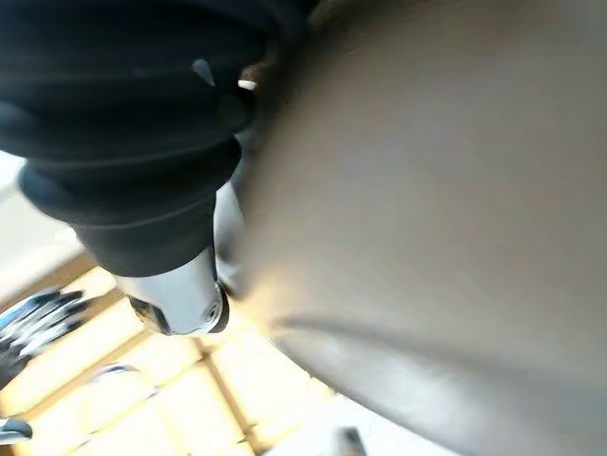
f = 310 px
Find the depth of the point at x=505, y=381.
Roughly 126 mm
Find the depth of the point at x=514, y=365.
Roughly 119 mm
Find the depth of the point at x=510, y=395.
Roughly 128 mm
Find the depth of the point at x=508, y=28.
Roughly 76 mm
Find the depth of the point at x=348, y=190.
Roughly 125 mm
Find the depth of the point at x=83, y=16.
Roughly 88 mm
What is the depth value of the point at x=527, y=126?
Roughly 82 mm
